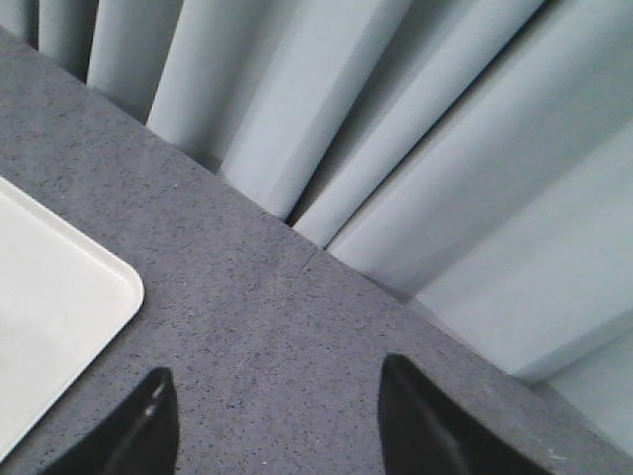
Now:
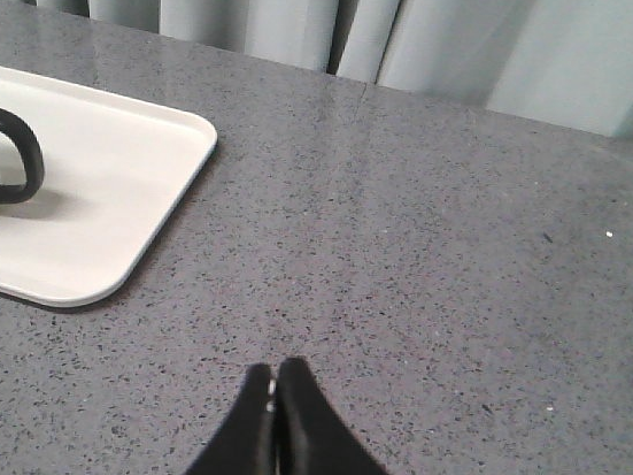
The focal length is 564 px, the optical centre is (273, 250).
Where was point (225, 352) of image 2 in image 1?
out of view
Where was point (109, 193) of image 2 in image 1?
[16, 348]
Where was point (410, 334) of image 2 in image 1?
out of view
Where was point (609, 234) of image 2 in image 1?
out of view
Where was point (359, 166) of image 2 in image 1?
[264, 360]
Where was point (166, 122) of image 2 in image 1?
[104, 261]
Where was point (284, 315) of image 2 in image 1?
out of view
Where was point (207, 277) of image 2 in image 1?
out of view
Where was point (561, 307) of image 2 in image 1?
out of view
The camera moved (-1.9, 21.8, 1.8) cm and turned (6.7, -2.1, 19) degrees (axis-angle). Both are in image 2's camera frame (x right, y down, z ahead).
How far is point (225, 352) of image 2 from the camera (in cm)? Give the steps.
Match in image 1: out of view, so can't triangulate
Estimated depth ≈ 31.2 cm
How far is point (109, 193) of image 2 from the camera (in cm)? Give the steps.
Match in image 1: (16, 348)
Lens distortion: small
Without the rotation = (16, 348) rotated by (-6.7, 2.1, -19) degrees = (89, 492)
Parallax in y = 492 - 193 = 299 px
Pixels from centre = 492 - 250 = 242 px
Depth = (focal length · move down - pixels from centre · move ahead) / parallax = (564 · 21.8 - 242 · 1.8) / 299 = (12295.2 - 435.6) / 299 = 11859.6 / 299 = 39.7 cm
